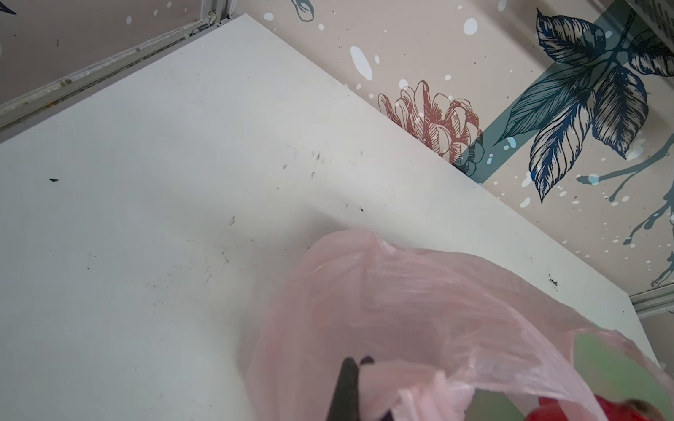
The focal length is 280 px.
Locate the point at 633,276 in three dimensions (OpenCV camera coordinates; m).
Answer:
(0.770, 0.160, 0.687)

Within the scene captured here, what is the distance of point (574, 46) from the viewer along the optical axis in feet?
1.45

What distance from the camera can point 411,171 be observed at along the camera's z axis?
0.53 metres

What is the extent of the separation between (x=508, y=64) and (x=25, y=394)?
682mm

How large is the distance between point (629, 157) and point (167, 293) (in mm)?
790

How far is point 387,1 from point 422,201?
326mm

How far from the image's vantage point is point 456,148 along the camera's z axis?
610mm

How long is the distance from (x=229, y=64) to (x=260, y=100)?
73mm

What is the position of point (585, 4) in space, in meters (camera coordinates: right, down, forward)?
(0.381, -0.295, 0.408)

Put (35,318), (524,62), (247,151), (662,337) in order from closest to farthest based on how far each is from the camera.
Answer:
(35,318)
(247,151)
(524,62)
(662,337)

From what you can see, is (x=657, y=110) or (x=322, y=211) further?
(x=657, y=110)

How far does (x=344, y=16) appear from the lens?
1.679 feet

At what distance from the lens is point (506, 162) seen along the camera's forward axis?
1.970 feet

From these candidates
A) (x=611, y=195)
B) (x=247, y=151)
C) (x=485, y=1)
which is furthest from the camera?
(x=611, y=195)

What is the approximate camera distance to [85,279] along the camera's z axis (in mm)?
240

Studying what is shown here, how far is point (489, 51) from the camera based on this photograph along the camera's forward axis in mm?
483

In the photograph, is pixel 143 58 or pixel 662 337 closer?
pixel 143 58

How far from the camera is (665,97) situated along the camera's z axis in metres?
0.45

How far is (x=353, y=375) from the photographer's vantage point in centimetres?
8.3

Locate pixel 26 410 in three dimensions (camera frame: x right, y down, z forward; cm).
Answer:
(-19.4, 11.8, 19.4)

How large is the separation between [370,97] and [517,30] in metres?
0.28

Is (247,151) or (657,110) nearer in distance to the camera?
(247,151)

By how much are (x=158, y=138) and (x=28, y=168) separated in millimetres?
104
